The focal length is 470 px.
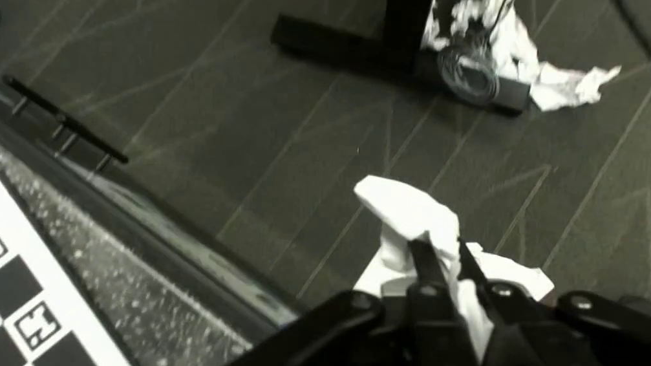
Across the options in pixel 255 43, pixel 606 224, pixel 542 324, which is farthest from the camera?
pixel 255 43

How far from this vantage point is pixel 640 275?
3.396 ft

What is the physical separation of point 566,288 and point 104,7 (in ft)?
4.356

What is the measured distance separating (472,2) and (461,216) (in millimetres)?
551

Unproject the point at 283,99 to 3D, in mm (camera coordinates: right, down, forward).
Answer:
(-102, -205, 1184)

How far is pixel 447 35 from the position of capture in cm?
118.7

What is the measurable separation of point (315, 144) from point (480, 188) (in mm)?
407

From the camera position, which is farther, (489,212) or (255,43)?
(255,43)

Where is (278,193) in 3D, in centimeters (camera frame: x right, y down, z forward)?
(-10.9, 2.4, 112.7)

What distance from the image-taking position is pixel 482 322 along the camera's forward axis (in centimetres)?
12.1

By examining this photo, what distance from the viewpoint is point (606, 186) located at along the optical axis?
1094 mm

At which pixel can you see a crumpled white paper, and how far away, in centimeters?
[411,209], 16.8 centimeters

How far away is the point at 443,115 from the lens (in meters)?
1.154

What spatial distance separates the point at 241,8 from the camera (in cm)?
124.8

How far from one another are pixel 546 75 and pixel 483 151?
0.256 metres

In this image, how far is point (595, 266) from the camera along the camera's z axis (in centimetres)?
104.7

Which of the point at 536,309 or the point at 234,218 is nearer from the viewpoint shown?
the point at 536,309

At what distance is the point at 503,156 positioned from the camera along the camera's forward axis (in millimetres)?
1124
